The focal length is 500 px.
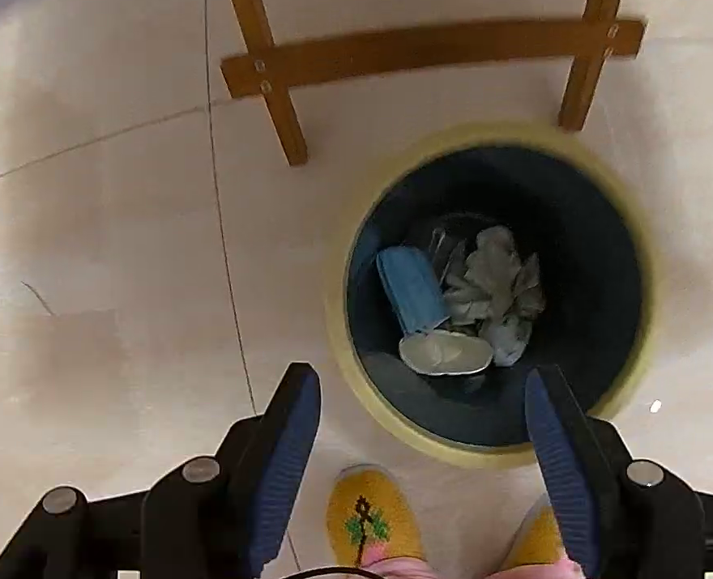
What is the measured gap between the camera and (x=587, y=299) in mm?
395

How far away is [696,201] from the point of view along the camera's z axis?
0.523 m

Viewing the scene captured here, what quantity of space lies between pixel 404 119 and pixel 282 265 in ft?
0.742

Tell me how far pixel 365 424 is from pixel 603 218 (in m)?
0.360

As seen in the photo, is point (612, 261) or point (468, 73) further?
point (468, 73)

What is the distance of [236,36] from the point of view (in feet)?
1.933

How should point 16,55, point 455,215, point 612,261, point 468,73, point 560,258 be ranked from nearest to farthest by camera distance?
1. point 612,261
2. point 560,258
3. point 455,215
4. point 468,73
5. point 16,55

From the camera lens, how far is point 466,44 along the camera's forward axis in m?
0.392

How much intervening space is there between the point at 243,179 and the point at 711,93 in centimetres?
64.1

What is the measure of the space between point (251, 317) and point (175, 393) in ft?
0.487

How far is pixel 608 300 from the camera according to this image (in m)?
0.363

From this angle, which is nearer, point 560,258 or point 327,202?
point 560,258

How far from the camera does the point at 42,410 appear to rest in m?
0.631

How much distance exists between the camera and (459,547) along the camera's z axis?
1.860 ft

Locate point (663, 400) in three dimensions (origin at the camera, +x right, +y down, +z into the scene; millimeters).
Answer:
(381, 148, 531)

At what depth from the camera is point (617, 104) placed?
0.532 meters

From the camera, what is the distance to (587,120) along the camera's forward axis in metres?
0.536

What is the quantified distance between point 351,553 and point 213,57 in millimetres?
634

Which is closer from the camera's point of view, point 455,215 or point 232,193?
point 455,215

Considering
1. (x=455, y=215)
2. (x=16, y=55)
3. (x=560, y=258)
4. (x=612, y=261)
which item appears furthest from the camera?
(x=16, y=55)

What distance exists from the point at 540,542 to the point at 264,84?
0.574m

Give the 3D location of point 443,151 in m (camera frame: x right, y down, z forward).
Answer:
(0.059, -0.095, 0.330)

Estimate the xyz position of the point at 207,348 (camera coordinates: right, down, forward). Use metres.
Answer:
(-0.185, 0.075, 0.598)
